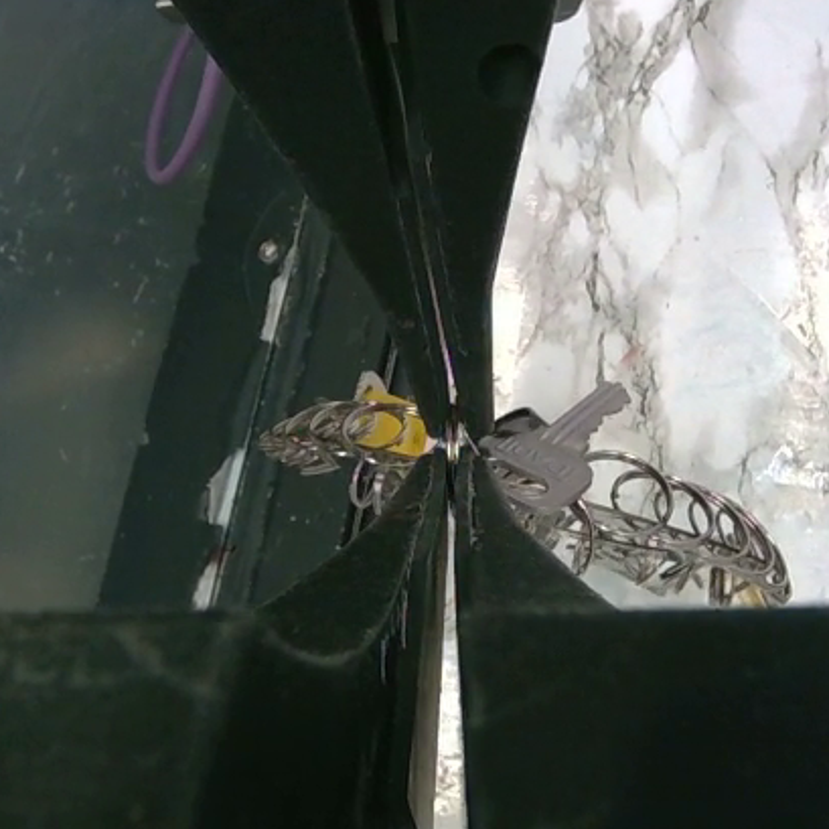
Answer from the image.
Along the gripper's pointing direction, how far is the fingertip plane from the silver key seen at 546,455? Tell me briefly.
About 0.009 m along the axis.
From the wrist camera, does the silver key seen at 546,455 show up left or right of the gripper? Tell me briefly.
From what I can see, right.
